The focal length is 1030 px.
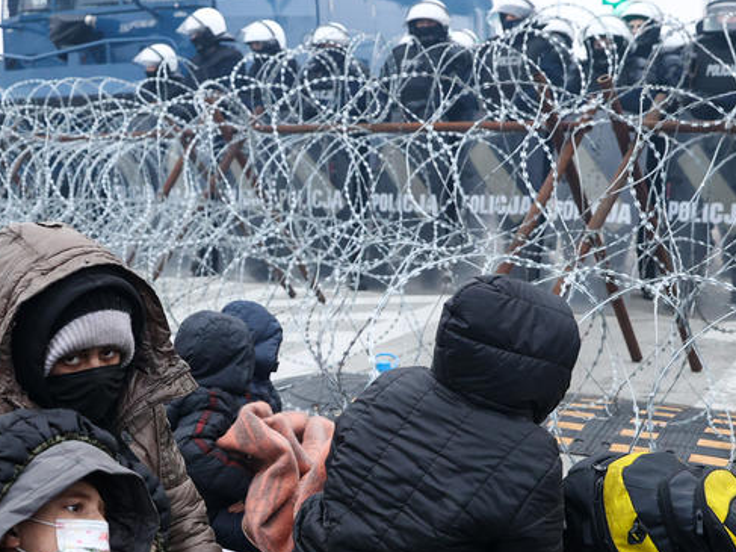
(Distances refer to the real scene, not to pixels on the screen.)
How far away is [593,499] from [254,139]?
18.4ft

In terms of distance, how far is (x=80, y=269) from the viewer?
254 cm

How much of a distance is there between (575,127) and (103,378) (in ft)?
13.8

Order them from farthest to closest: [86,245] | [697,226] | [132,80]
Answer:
[132,80]
[697,226]
[86,245]

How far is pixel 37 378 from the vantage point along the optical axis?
2550mm

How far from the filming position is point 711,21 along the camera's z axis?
27.4ft

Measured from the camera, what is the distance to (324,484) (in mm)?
3235

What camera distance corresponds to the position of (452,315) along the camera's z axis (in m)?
2.78

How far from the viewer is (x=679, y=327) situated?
6601 millimetres

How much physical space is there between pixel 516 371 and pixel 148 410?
989 mm

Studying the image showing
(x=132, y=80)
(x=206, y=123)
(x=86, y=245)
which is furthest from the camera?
(x=132, y=80)

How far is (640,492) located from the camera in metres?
2.93

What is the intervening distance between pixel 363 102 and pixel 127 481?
8200 millimetres

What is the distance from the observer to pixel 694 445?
17.8 feet

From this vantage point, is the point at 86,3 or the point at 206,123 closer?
the point at 206,123

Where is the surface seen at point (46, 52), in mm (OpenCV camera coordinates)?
(-3942, -2734, 12540)

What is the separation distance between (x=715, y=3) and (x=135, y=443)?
703cm

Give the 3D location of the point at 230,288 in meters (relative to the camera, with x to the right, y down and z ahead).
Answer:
(-1.32, 0.12, 9.80)

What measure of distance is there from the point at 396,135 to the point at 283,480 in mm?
3955

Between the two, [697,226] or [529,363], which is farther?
[697,226]

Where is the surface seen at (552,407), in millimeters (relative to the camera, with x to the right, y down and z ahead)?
(507, 365, 2885)

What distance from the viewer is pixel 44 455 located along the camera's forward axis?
208 centimetres
